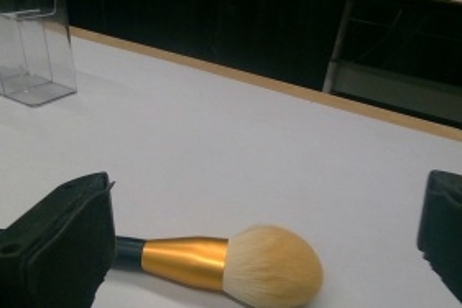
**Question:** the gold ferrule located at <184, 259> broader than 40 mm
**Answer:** nope

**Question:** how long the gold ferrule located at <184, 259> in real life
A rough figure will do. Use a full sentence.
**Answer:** From one end to the other, the gold ferrule located at <184, 259> is roughly 45 mm.

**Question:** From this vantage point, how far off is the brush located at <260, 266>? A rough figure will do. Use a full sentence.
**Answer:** The camera sees the brush located at <260, 266> at a depth of 179 mm.

